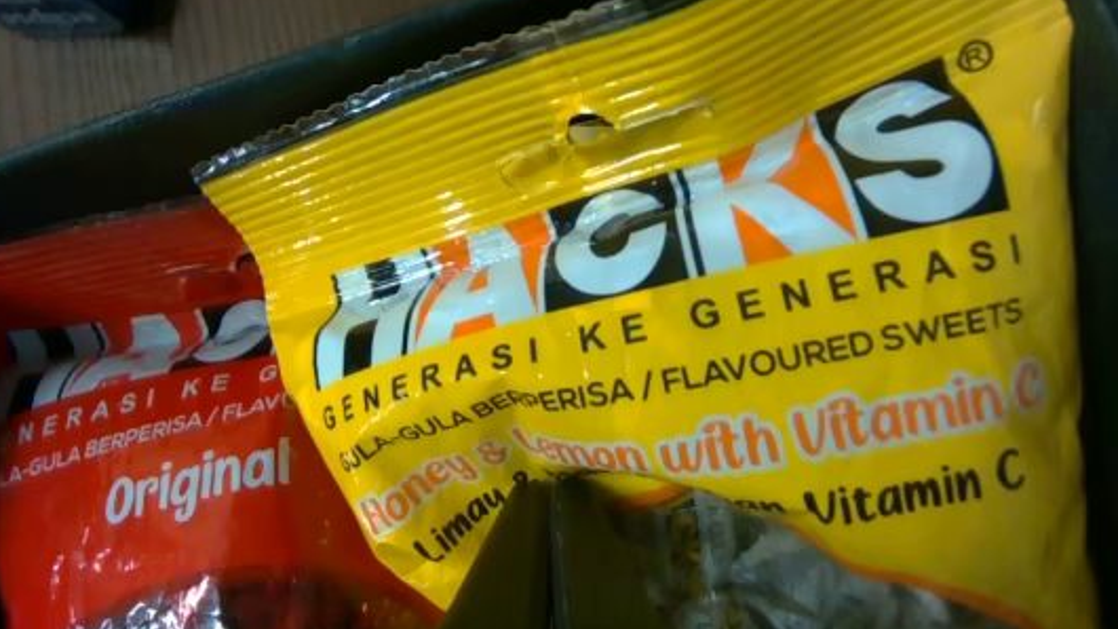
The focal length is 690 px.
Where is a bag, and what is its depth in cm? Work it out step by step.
Position in the image: (661, 248)
Edges: (268, 317), (1071, 281)
Size in the image = √((1071 - 268)² + (317 - 281)²) = 804 px
True size ≈ 11.2 cm
Depth = focal length · true size / size in the image = 690 · 11.2 / 804 = 9.6 cm
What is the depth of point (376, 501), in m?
0.100
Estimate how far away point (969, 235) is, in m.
0.082
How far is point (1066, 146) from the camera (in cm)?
8.4
